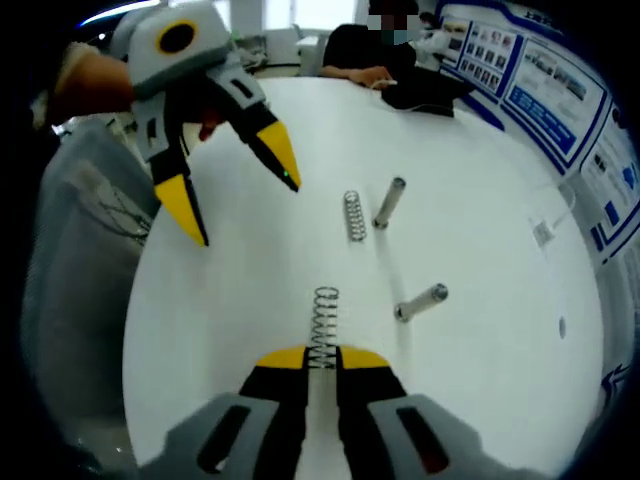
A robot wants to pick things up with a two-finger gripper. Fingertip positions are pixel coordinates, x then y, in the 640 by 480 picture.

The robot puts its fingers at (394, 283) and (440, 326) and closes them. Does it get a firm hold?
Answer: Yes

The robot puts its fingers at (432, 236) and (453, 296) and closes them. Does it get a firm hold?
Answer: No

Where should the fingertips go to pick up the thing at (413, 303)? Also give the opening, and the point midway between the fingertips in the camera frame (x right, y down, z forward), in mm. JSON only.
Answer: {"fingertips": [[395, 274], [440, 333]], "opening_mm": 57, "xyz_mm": [69, 40, 137]}

